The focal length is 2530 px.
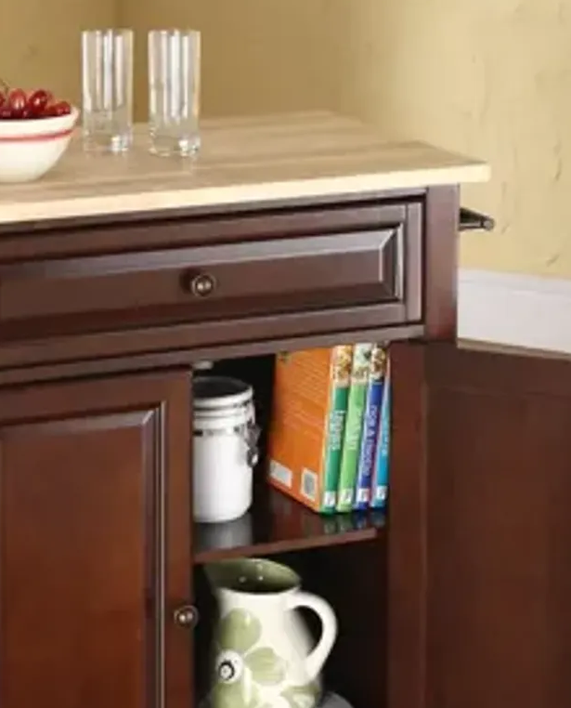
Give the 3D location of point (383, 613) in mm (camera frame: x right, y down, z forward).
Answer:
(110, 289, 2818)

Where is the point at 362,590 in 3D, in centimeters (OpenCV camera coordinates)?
(9, 27, 285)

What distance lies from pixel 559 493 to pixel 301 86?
2.96 meters

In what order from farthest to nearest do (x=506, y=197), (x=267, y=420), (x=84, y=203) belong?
1. (x=506, y=197)
2. (x=267, y=420)
3. (x=84, y=203)

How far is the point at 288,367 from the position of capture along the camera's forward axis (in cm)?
281

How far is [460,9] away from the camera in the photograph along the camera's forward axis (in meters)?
5.26

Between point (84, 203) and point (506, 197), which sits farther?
point (506, 197)

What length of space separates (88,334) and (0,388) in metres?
0.10

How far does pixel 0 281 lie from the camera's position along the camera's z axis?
2.45m

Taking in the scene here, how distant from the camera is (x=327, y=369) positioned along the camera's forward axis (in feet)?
8.94

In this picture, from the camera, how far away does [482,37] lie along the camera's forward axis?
525cm

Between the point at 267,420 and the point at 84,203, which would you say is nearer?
the point at 84,203

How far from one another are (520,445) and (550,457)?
0.11 ft

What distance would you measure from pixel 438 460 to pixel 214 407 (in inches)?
9.7

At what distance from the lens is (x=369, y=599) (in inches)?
112

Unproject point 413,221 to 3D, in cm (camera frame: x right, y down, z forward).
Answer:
(13, -14, 266)

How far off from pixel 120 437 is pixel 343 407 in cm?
29

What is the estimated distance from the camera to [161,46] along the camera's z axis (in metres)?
2.66

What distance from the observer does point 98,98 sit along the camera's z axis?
270 cm

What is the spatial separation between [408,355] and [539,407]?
0.16 meters

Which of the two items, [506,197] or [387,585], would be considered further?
[506,197]

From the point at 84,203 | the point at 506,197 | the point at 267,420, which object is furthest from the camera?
the point at 506,197

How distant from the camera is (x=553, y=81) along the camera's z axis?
5.18m
